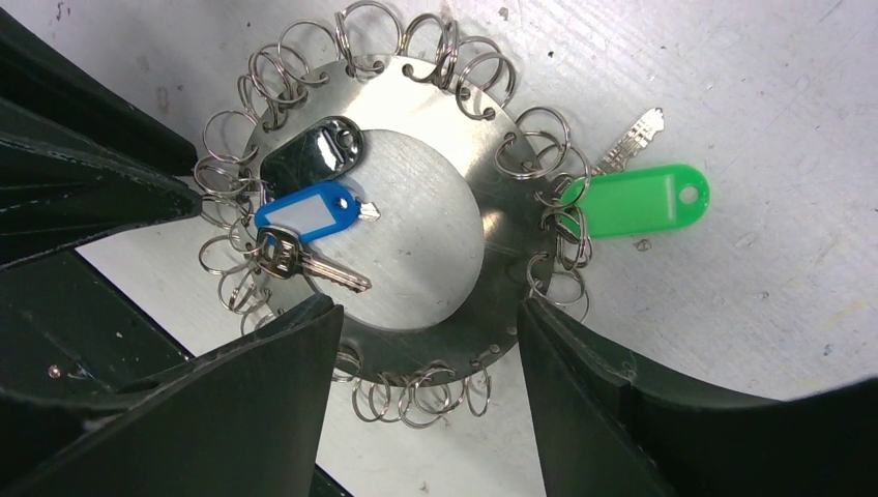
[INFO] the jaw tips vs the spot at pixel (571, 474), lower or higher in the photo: Higher
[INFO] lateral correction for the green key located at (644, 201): Right
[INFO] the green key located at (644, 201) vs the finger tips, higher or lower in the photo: Higher
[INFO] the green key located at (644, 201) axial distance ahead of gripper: 1 inch
